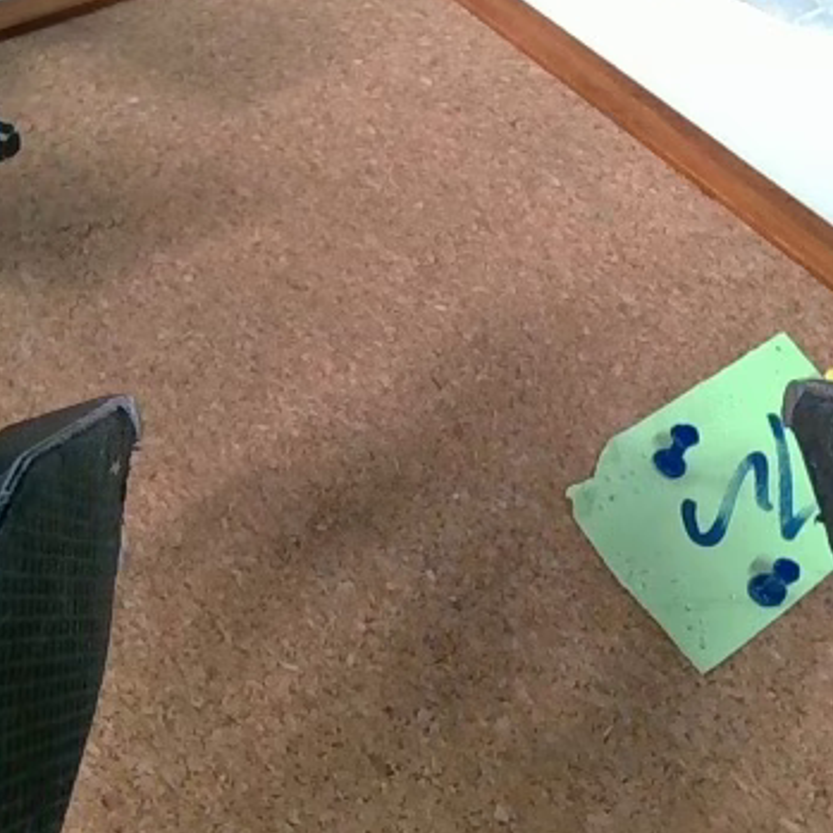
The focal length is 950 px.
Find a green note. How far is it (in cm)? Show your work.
Location: (695, 545)
Edge pixels: (665, 408), (808, 587)
Span in the image = sqrt((808 - 665)^2 + (587 - 408)^2) = 229 px
Physical span: about 4.9 cm
Depth = focal length * physical span / span in the image = 950 * 4.9 / 229 = 20.3 cm
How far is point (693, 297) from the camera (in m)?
0.245
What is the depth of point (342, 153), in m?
0.274
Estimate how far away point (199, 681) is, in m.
0.177
